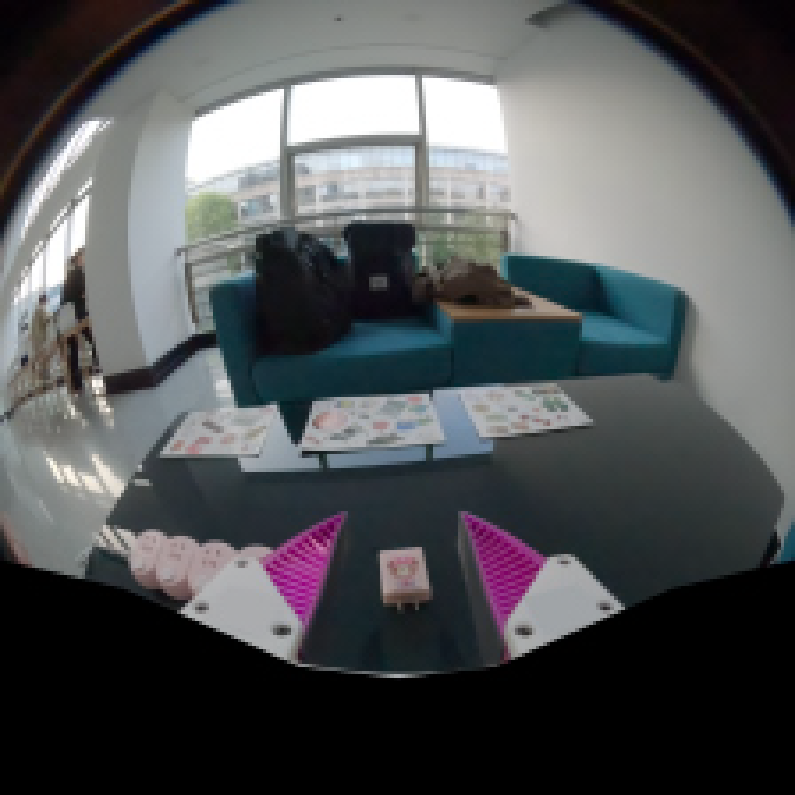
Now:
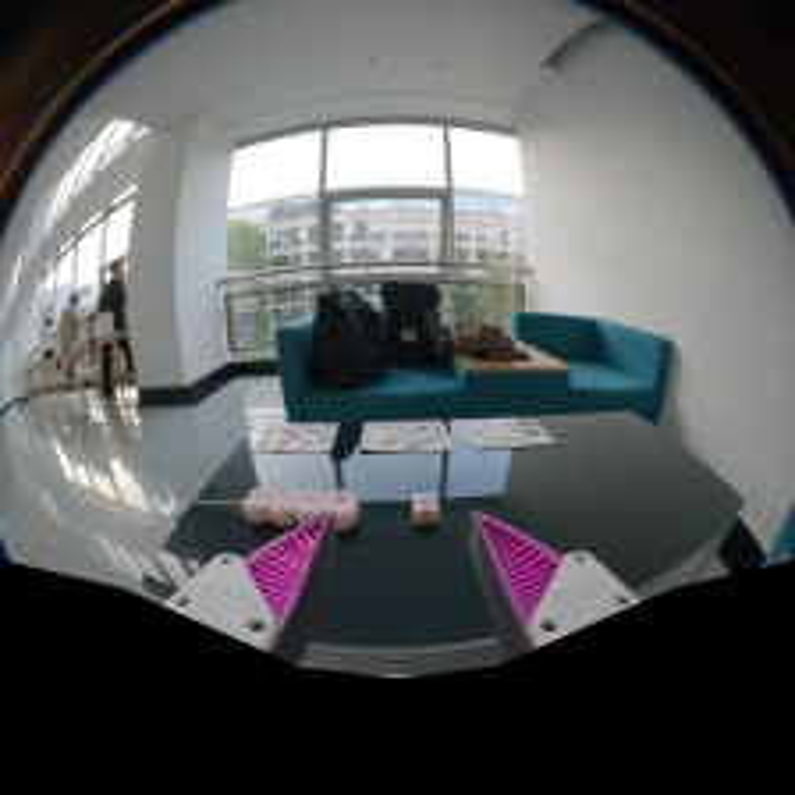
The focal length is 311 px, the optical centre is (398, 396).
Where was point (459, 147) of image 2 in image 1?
[434, 96]
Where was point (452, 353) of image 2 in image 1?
[434, 299]
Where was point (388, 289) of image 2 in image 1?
[353, 230]
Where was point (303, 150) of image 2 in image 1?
[265, 111]
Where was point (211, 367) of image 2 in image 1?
[173, 342]
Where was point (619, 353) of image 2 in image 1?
[626, 304]
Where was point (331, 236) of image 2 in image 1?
[298, 192]
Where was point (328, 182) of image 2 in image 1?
[290, 137]
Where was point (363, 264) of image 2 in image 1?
[331, 216]
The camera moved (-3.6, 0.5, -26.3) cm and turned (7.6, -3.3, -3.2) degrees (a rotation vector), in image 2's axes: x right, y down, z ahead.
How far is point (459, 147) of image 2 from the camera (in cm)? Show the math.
Match in image 1: (434, 96)
Lens distortion: too large to triangulate
Depth ≈ 247.9 cm
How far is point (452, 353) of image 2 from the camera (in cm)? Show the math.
Match in image 1: (434, 299)
Lens distortion: small
With the camera's turn undone = (434, 299) rotated by (-7.6, 3.3, 3.2) degrees = (455, 345)
Parallax in y = 345 - 353 = -8 px, too small to triangulate
Depth ≈ 135.3 cm
